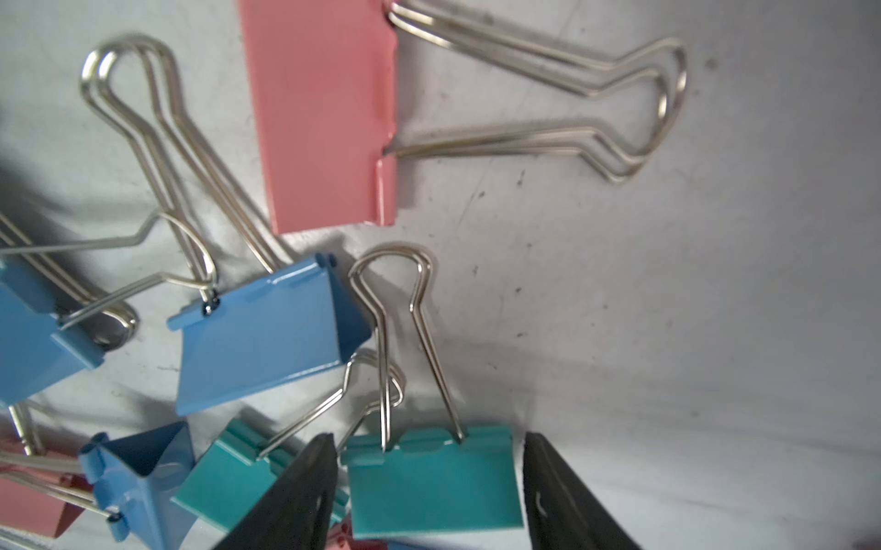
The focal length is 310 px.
Q1. If the blue clip at pixel x=289, y=327 were shoved straight away from the teal clip at pixel x=438, y=484, which way would it slide in the camera's view, left or right?
A1. left

Q2. If a tool must reach the teal clip at pixel x=438, y=484 from the side not facing the blue clip at pixel x=289, y=327, is that left or right, from the camera's view?
A2. right

